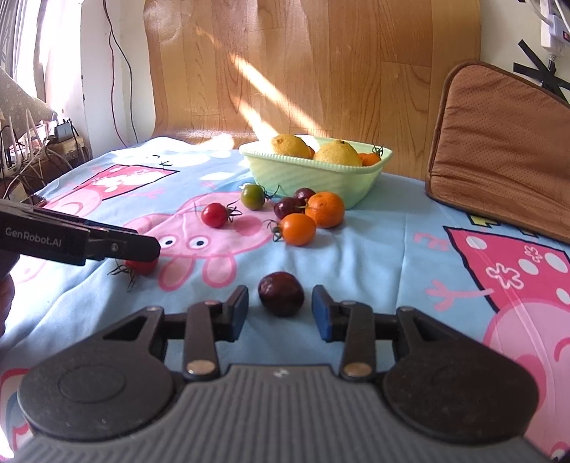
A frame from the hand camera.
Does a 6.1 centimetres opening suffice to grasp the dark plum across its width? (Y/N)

Y.

